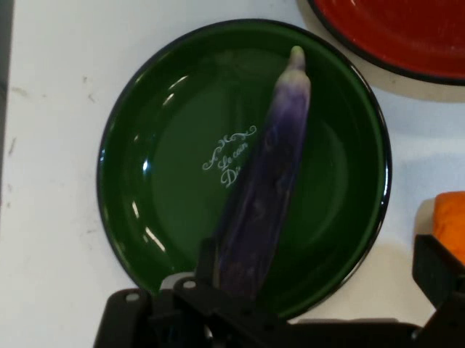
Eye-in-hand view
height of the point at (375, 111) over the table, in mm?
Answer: 32 millimetres.
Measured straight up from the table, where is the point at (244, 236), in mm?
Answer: 49 millimetres.
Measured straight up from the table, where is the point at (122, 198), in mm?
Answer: 17 millimetres.
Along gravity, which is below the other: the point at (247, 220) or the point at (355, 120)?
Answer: The point at (355, 120).
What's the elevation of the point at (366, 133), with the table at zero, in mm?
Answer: 23 millimetres.
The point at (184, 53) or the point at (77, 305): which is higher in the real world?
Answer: The point at (184, 53).
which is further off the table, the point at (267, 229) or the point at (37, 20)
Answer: The point at (267, 229).
